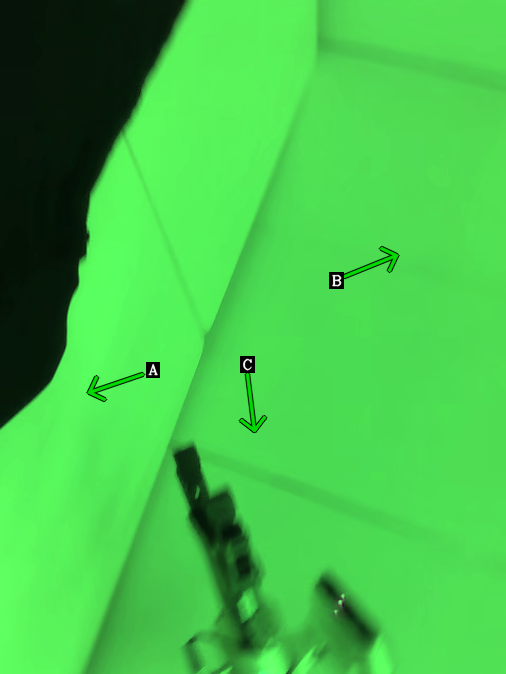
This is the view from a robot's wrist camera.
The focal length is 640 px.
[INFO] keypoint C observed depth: 91.5 centimeters.
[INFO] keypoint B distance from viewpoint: 99.9 centimeters.
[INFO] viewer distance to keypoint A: 62.2 centimeters.
